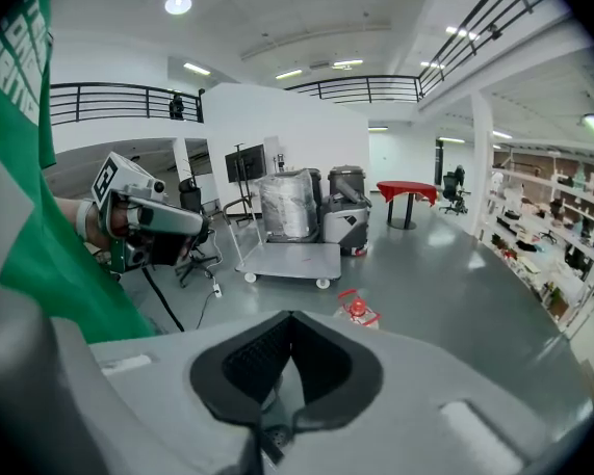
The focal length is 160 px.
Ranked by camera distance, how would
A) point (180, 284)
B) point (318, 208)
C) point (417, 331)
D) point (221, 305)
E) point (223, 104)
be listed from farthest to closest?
1. point (223, 104)
2. point (318, 208)
3. point (180, 284)
4. point (221, 305)
5. point (417, 331)

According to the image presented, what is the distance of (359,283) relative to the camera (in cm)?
148.7

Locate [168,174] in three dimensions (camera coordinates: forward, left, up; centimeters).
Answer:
(639.6, 663.5, 327.6)

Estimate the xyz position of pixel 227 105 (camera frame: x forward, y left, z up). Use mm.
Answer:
(2969, 1678, 3233)

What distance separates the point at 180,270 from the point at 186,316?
0.944m

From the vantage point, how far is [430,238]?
207.6cm

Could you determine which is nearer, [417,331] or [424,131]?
[417,331]

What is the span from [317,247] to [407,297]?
41.75 inches

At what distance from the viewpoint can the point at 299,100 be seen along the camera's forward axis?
256.8 centimetres

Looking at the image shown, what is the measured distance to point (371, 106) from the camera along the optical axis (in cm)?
334.1

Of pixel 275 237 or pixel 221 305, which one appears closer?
pixel 221 305

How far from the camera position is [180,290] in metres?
1.568

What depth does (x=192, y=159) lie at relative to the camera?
5625 millimetres

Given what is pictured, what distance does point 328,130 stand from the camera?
8.844ft

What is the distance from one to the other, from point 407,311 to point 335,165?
108.54 inches

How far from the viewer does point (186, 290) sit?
156.5 cm

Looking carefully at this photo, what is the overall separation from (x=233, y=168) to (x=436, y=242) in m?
4.165

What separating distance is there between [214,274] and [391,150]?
6.136 metres

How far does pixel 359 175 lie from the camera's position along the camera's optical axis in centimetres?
221.3

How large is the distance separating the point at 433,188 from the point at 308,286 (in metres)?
2.381

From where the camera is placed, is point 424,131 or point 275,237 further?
point 424,131

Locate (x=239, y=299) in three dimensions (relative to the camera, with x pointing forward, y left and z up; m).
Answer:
(1.423, 0.552, -0.609)

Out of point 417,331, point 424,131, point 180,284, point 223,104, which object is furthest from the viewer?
point 424,131
